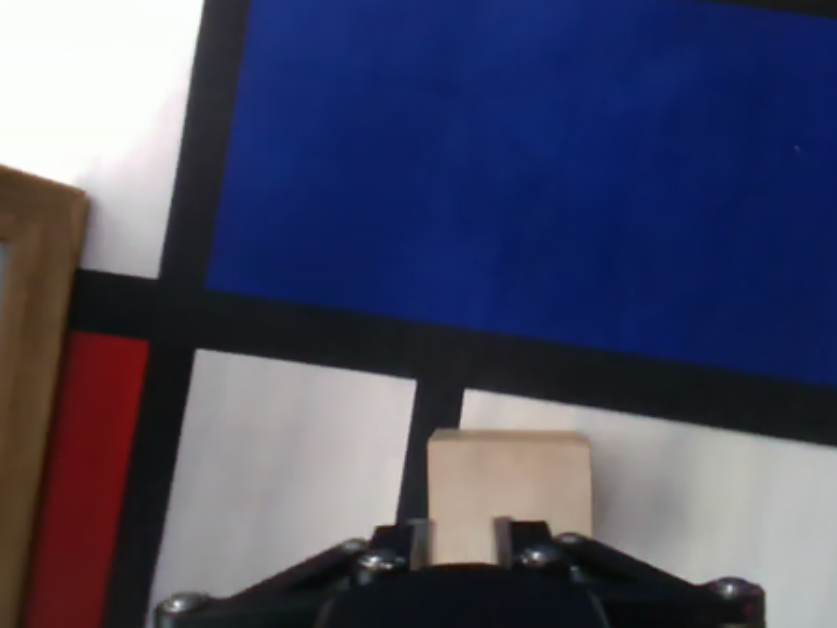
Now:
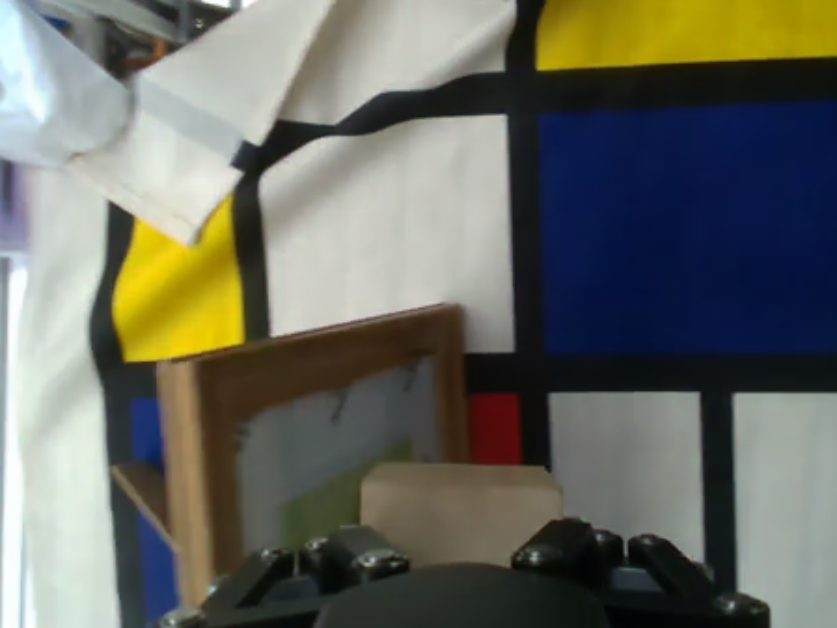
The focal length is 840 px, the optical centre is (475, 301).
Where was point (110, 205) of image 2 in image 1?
out of view
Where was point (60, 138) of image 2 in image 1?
out of view
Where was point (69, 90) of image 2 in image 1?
out of view
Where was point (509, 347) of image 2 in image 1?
[151, 272]
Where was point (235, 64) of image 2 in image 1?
out of view
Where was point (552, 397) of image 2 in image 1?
[201, 356]
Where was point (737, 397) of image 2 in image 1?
[468, 396]
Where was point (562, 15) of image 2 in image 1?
out of view
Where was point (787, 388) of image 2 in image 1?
[542, 392]
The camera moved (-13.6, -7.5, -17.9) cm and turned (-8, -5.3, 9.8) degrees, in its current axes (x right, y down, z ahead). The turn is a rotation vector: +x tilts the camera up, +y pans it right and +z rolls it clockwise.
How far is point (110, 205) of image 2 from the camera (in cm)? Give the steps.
Same point in image 1: out of view, so can't triangulate
Depth by eye: about 57.7 cm
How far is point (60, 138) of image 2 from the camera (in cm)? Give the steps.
Same point in image 1: out of view, so can't triangulate
Depth by eye: about 54.0 cm
